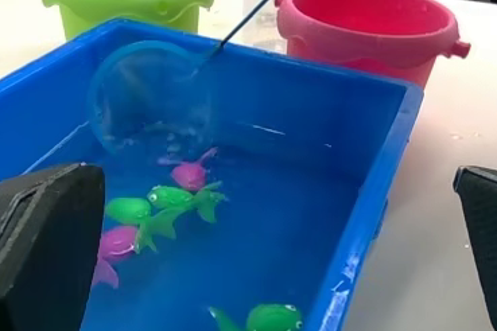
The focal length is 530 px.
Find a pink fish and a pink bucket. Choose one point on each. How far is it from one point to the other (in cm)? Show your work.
Pink fish: at (189, 175), depth ≈ 30.0 cm
Pink bucket: at (326, 27), depth ≈ 29.1 cm
Offset across the image ≈ 11.2 cm
Depth offset = 30.0 − 29.1 = 0.9 cm
Straight-line distance = √(offset across the image² + depth offset²) = √(11.2² + 0.9²) = 11.2 cm
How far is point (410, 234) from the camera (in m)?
0.298
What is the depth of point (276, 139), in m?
0.308
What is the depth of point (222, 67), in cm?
30.0
